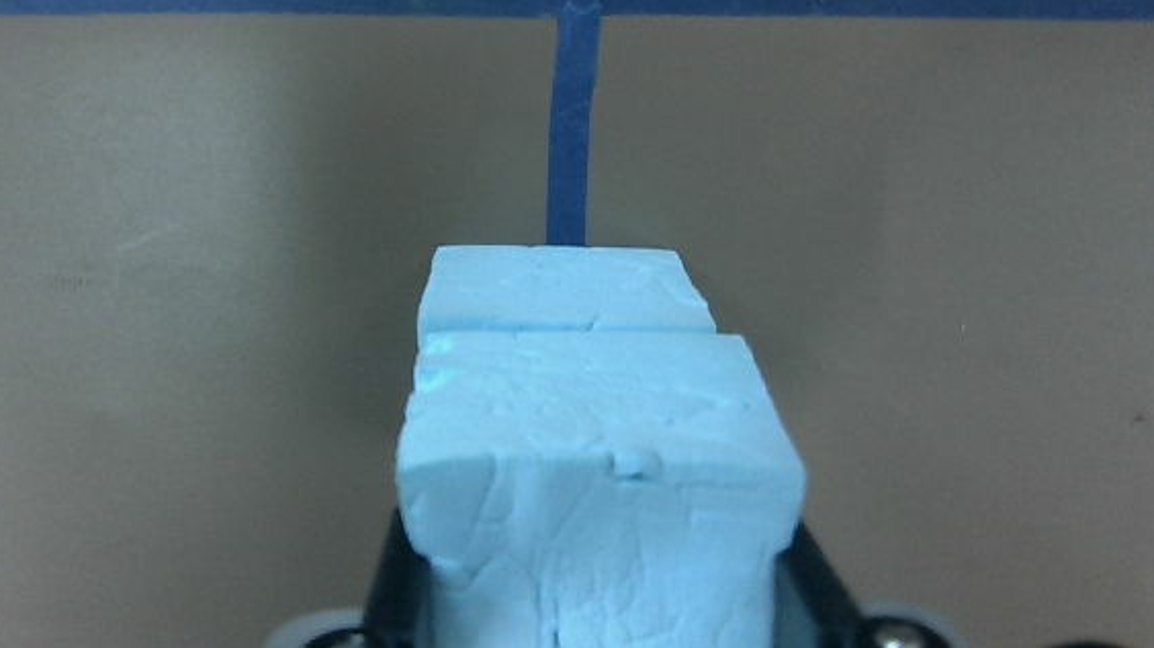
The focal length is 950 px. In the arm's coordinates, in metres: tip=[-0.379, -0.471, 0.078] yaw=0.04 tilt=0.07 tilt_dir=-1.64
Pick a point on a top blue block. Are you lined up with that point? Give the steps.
Top blue block: pixel (598, 505)
Where the gripper would land: (590, 554)
Gap right in the picture ≈ 0.001 m
Gap up in the picture ≈ 0.018 m
Picture right, in the arm's axes = (cos(yaw), sin(yaw)) = (cos(0.04), sin(0.04)) = (0.999, 0.040)
Picture up, in the arm's axes = (-sin(yaw), cos(yaw)) = (-0.040, 0.999)
Move = gap right × picture right + gap up × picture up = 0.001 × (0.999, 0.040) + 0.018 × (-0.040, 0.999) = (0.000, 0.018) m
New position = tip + move = (-0.379, -0.471) + (0.000, 0.018) = (-0.379, -0.453) m
Distance to move = √(0.000² + 0.018²) = 0.018 m
Lined up (within 0.02 m)? 0.018 < 0.02, so yes
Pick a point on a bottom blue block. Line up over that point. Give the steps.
Bottom blue block: pixel (563, 291)
Where the gripper would land: (590, 554)
Gap right in the picture ≈ -0.002 m
Gap up in the picture ≈ 0.031 m
Picture right, in the arm's axes = (cos(yaw), sin(yaw)) = (cos(0.04), sin(0.04)) = (0.999, 0.040)
Picture up, in the arm's axes = (-sin(yaw), cos(yaw)) = (-0.040, 0.999)
Move = gap right × picture right + gap up × picture up = -0.002 × (0.999, 0.040) + 0.031 × (-0.040, 0.999) = (-0.003, 0.031) m
New position = tip + move = (-0.379, -0.471) + (-0.003, 0.031) = (-0.382, -0.440) m
Distance to move = √((-0.003)² + 0.031²) = 0.031 m
Lined up before the move (within 0.02 m)? 0.031 ≥ 0.02, so no
